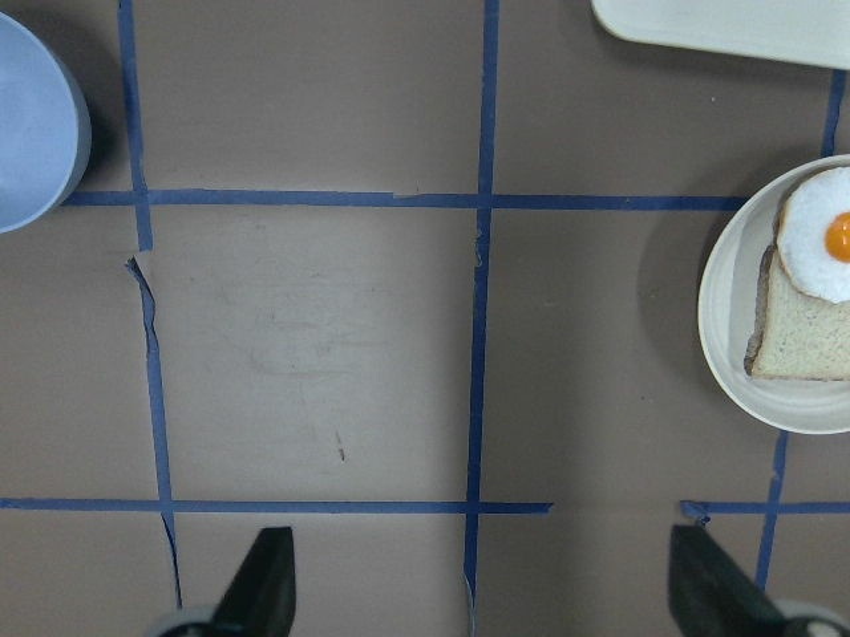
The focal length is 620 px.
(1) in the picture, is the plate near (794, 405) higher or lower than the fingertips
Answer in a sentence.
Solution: In the picture, the plate near (794, 405) appears higher than the fingertips.
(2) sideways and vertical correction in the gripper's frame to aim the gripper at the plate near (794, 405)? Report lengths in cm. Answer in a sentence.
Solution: The gripper should go 26.0 cm to the right and 4.0 cm down.
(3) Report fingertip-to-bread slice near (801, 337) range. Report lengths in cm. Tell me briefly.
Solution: 38.2 cm.
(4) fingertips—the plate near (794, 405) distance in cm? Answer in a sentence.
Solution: The plate near (794, 405) is 39.9 cm away.
